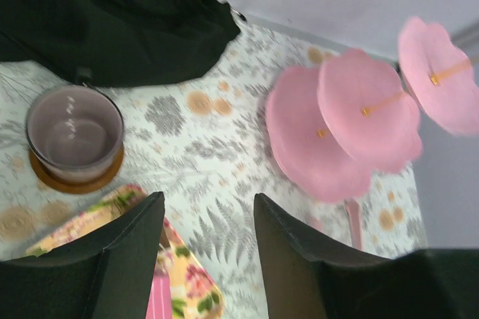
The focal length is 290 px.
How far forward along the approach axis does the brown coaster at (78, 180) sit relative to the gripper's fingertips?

~117 mm

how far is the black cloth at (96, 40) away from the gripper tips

~280 mm

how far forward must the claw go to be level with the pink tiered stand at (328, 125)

~208 mm

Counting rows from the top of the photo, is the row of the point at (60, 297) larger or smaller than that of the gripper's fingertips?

larger

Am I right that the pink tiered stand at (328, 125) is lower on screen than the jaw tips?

no

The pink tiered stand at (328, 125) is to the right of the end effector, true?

yes

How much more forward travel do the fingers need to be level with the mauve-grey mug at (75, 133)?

~174 mm

